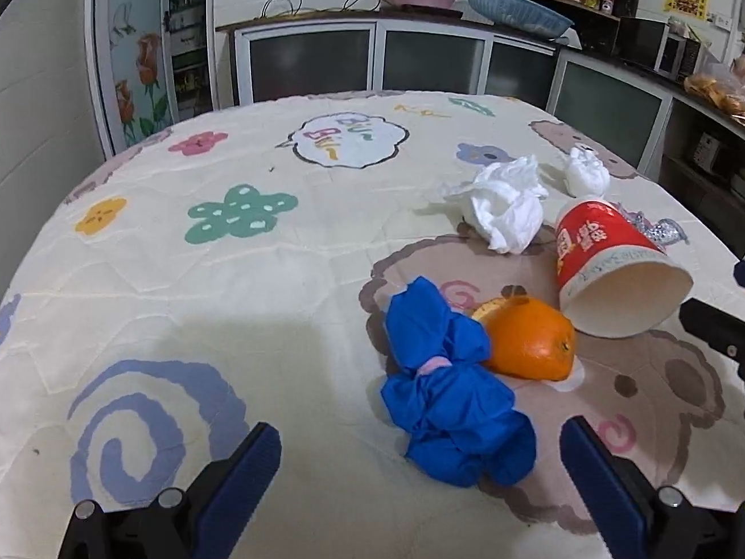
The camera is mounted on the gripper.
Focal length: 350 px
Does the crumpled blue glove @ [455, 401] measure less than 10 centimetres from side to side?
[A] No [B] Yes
[B] Yes
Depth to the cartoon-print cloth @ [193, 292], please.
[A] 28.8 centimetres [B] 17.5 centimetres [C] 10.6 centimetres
[B] 17.5 centimetres
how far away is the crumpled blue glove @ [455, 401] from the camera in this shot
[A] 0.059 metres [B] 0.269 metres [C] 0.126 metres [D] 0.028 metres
[C] 0.126 metres
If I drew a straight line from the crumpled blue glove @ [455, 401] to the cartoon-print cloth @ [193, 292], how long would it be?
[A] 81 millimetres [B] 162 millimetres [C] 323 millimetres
[B] 162 millimetres
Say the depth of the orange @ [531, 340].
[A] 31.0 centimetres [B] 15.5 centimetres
[B] 15.5 centimetres
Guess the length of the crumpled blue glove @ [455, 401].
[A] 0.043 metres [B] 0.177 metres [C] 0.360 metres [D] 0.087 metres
[D] 0.087 metres
